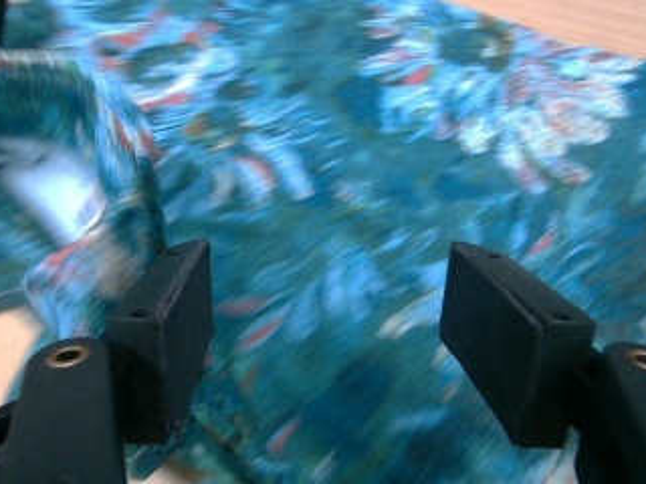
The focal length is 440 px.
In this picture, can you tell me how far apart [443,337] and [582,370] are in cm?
5.8

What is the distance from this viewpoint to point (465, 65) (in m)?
0.193

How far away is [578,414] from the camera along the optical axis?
0.071 m

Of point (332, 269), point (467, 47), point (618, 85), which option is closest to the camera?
point (332, 269)

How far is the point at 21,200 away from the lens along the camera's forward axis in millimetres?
159

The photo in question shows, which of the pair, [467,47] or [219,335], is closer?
[219,335]

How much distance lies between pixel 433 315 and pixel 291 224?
2.27 inches

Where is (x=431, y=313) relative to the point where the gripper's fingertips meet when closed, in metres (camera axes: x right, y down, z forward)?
(0.033, 0.016, 0.028)

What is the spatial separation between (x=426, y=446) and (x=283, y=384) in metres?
0.043

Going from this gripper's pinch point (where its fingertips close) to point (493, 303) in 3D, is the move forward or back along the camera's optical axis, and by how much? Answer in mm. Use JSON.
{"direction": "back", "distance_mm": 29}

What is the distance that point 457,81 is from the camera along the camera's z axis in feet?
0.623

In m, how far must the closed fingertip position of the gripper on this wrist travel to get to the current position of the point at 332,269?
0.038

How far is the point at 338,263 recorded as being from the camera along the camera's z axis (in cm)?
15.1

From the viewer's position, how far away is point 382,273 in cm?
14.9

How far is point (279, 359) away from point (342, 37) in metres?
0.151

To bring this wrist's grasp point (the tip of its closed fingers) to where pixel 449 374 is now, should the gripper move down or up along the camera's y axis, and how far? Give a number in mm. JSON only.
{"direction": "down", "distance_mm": 32}

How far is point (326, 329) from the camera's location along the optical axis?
5.48 inches

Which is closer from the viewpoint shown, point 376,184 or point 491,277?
point 491,277

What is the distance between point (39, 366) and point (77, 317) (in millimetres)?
46

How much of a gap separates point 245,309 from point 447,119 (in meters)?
0.112

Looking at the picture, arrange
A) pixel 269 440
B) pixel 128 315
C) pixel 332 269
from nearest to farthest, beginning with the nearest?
pixel 128 315, pixel 269 440, pixel 332 269

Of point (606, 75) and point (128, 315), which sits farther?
point (606, 75)

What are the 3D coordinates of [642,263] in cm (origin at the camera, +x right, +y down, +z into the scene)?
(10.2, 0.7, 14.7)

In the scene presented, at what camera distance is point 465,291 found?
0.095 m

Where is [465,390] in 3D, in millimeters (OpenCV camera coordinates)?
(40, 42, 128)

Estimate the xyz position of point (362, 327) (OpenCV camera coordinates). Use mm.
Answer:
(12, 27, 139)

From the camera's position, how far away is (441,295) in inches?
5.66
